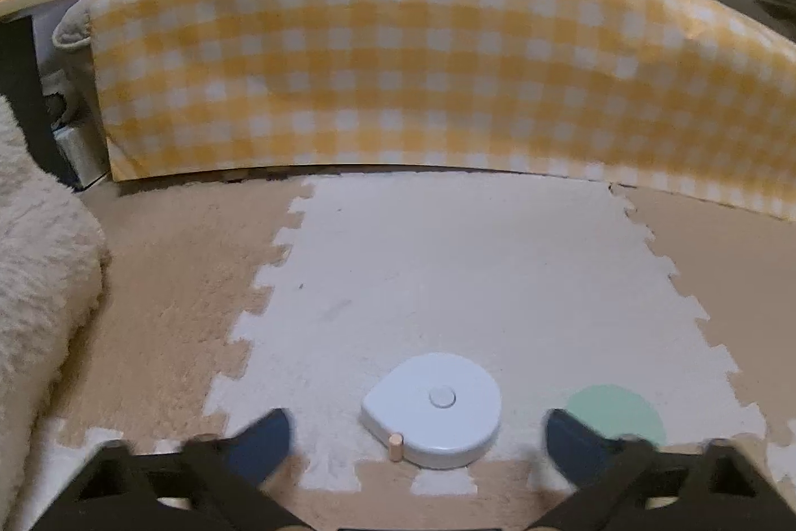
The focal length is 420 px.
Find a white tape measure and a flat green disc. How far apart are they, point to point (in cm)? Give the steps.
White tape measure: at (433, 418), depth: about 16.8 cm
Flat green disc: at (615, 412), depth: about 17.0 cm
Gap in the image plane: about 8.2 cm
Depth gap = 17.0 - 16.8 = 0.2 cm
Straight-line distance = sqrt(gap in the image plane^2 + depth gap^2) = sqrt(8.2^2 + 0.2^2) = 8.2 cm
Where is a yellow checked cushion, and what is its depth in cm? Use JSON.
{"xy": [420, 55], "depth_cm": 29.2}
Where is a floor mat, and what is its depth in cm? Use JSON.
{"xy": [453, 265], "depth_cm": 26.9}
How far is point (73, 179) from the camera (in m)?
0.363
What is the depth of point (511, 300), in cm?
24.5
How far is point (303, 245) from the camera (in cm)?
28.2
